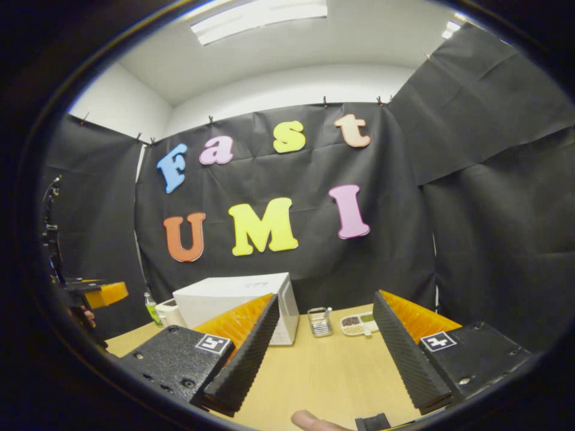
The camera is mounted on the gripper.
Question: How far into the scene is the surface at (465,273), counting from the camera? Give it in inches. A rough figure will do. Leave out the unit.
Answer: 22

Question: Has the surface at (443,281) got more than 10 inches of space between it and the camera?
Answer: Yes.

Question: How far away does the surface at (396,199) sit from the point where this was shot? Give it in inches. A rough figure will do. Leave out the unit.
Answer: 36

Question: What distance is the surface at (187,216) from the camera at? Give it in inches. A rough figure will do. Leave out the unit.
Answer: 42

